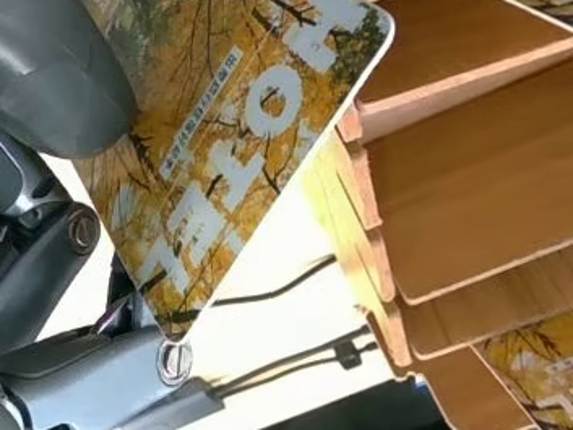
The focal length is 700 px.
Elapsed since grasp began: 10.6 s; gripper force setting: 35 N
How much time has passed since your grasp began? 10.6 s have passed since the grasp began.
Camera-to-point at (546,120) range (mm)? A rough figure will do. 228 mm
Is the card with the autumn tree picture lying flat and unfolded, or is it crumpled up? It is flat and unfolded, not crumpled.
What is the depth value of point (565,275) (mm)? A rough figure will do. 221 mm
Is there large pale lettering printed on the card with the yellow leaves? Yes, there is.
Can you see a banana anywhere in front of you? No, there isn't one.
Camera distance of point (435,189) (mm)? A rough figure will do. 223 mm
